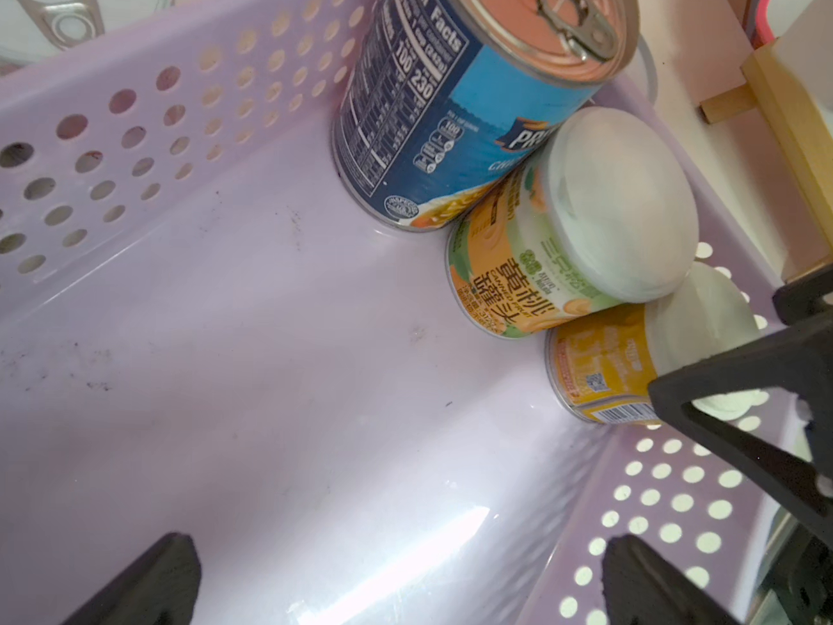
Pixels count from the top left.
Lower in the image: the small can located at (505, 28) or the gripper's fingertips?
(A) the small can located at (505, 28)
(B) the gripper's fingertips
(B) the gripper's fingertips
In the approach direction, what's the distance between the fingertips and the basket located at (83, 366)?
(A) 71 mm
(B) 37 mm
(A) 71 mm
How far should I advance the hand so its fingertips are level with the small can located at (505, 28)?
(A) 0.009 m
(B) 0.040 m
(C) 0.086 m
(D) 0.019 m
(C) 0.086 m
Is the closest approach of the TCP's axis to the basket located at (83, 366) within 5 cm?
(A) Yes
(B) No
(B) No
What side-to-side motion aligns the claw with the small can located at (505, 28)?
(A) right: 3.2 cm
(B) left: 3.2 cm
(A) right: 3.2 cm
